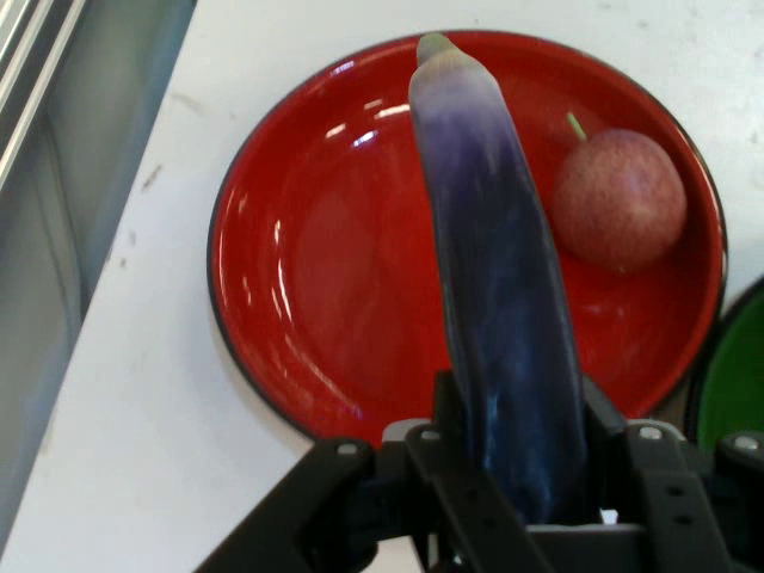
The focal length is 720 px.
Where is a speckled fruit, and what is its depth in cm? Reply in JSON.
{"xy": [618, 202], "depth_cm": 31.6}
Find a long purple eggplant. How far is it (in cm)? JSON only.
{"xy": [507, 319], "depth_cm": 15.3}
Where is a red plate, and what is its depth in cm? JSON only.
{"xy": [325, 291], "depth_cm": 37.4}
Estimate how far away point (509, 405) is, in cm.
14.9
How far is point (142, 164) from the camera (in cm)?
42.3
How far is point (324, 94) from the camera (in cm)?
38.9
